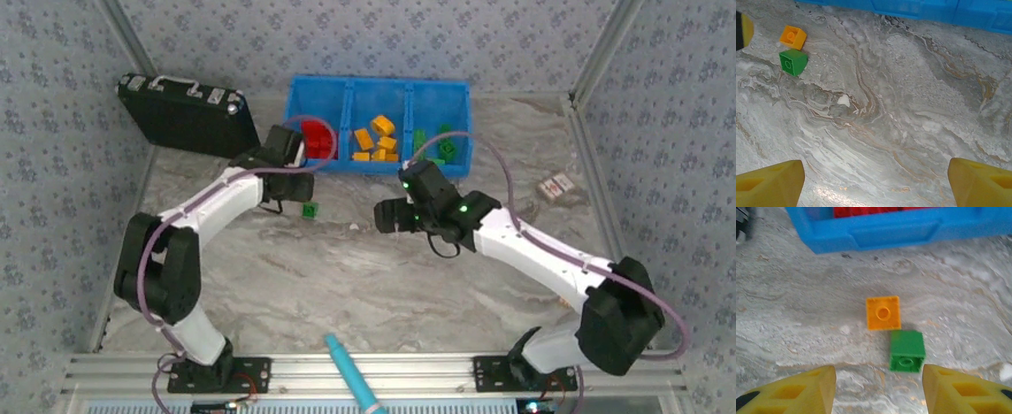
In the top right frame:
Q1. Before approaching the orange lego near <792, 37>, how far must I move horizontally and vertically to be lined up?
Options: right 13.9 centimeters, down 5.3 centimeters | left 13.9 centimeters, down 5.3 centimeters | left 13.9 centimeters, up 5.3 centimeters | right 13.9 centimeters, up 5.3 centimeters
A1. left 13.9 centimeters, up 5.3 centimeters

Q2. How much reach is still needed along the approach axis to get level with the orange lego near <792, 37>?
Options: 23.5 centimeters | 14.8 centimeters | 9.3 centimeters | 37.4 centimeters
A2. 23.5 centimeters

